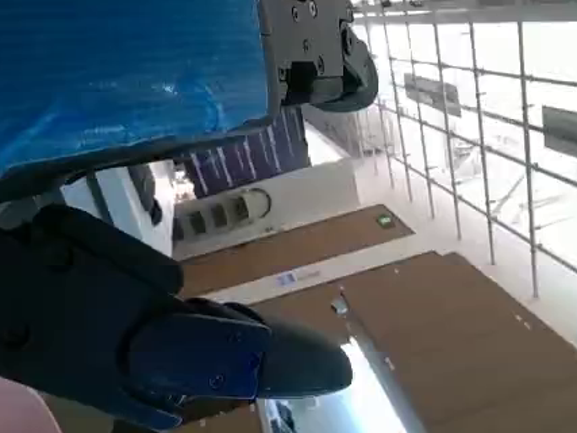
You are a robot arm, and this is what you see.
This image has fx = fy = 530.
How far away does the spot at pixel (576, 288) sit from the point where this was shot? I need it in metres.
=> 3.533
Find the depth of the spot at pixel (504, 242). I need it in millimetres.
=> 4193
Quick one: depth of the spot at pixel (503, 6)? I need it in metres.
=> 3.501
